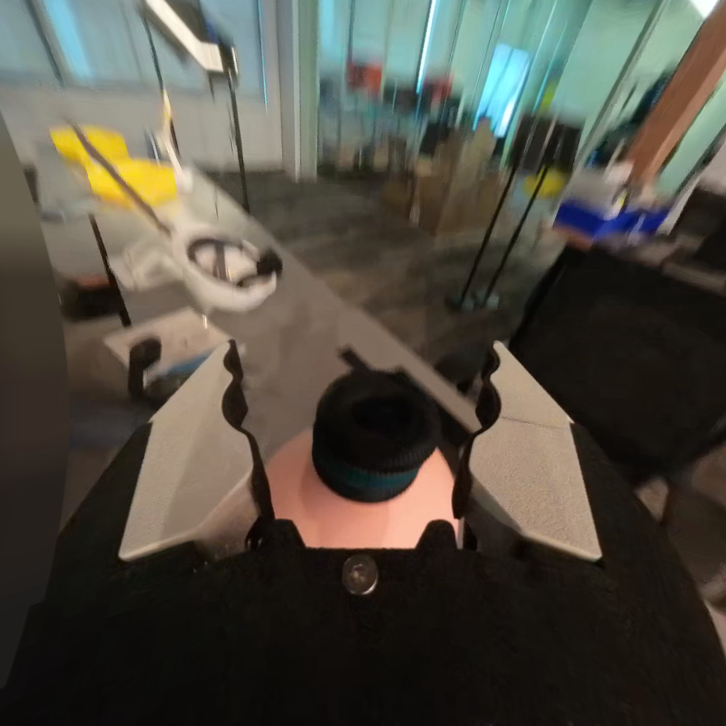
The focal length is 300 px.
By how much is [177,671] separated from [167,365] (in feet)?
2.60

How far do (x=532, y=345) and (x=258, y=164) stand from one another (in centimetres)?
526.6

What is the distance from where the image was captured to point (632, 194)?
52.57 inches

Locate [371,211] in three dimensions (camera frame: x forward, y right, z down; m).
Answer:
(3.975, 0.106, -1.981)

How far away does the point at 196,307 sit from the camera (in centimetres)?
89.3

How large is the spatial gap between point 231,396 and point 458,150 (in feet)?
16.58

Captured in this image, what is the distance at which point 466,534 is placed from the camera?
0.42 metres

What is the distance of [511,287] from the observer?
284.7cm

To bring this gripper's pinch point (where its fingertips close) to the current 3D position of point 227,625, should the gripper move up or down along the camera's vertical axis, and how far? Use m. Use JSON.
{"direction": "down", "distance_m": 0.052}

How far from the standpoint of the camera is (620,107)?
322.3 cm

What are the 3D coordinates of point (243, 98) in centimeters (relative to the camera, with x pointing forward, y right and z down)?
(415.1, -163.1, -361.0)

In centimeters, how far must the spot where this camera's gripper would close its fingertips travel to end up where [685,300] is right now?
93.4

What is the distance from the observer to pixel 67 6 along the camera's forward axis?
117.54 inches

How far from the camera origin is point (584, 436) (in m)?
0.08

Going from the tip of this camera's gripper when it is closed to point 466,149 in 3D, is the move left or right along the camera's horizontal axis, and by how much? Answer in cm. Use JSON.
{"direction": "right", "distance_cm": 136.8}

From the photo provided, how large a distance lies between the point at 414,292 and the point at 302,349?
6.286ft

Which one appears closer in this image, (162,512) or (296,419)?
(162,512)

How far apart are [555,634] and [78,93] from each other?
542.3 centimetres

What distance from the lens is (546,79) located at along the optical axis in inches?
154.98

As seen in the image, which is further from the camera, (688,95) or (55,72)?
(55,72)

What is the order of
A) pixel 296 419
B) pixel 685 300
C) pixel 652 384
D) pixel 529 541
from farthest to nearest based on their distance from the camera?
pixel 652 384
pixel 685 300
pixel 296 419
pixel 529 541

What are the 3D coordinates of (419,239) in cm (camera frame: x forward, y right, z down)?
(345.3, 63.6, -140.4)

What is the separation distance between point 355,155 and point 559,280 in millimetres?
4481

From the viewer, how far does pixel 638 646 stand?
45mm

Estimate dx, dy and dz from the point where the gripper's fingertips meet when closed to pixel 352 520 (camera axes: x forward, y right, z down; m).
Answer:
(0.043, -0.006, 0.115)

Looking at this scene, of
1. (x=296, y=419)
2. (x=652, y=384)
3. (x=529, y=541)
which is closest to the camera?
(x=529, y=541)
